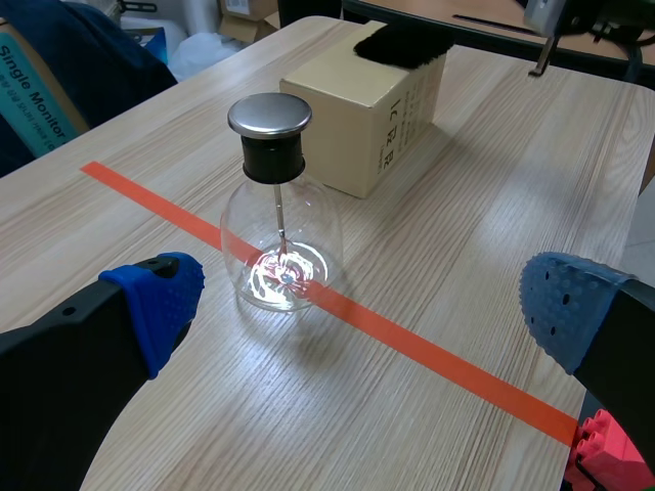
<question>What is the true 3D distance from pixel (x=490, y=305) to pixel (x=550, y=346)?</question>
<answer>0.239 m</answer>
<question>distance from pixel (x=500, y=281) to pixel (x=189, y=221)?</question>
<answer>0.293 m</answer>
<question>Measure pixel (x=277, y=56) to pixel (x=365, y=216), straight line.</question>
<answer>0.390 m</answer>
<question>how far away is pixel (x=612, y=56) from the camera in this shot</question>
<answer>0.620 m</answer>
